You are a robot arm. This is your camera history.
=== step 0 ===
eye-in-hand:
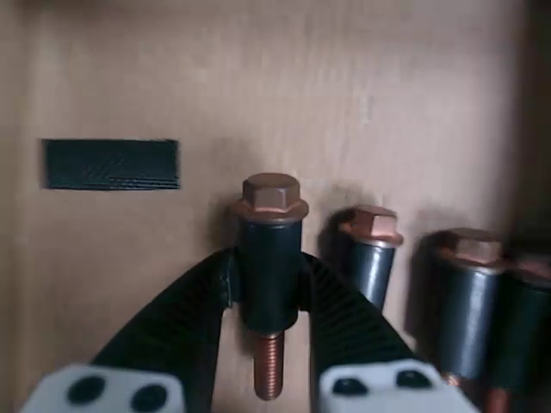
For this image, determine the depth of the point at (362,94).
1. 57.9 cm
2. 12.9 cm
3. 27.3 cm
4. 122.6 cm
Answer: 2. 12.9 cm
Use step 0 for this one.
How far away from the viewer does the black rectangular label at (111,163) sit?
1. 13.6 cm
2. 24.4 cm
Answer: 1. 13.6 cm
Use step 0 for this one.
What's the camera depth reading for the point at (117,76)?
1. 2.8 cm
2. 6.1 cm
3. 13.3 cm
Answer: 3. 13.3 cm
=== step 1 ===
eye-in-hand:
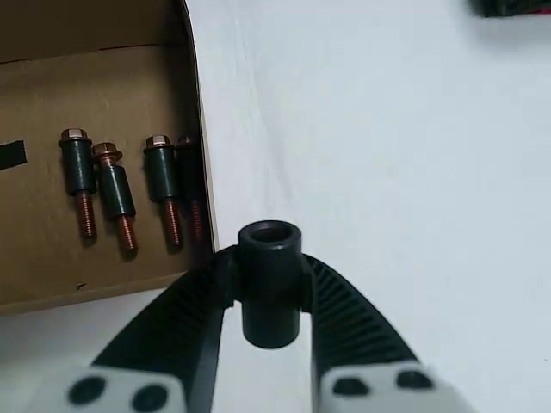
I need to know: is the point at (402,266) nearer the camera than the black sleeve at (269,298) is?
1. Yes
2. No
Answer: 2. No
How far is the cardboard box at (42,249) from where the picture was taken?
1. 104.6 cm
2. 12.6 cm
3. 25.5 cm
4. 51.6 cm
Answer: 3. 25.5 cm
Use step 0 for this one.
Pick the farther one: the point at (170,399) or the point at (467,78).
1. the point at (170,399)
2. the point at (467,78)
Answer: 2. the point at (467,78)
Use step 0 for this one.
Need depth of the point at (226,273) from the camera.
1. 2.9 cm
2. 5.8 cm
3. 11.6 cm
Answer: 3. 11.6 cm
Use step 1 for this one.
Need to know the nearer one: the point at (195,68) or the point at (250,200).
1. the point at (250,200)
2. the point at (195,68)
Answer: 2. the point at (195,68)
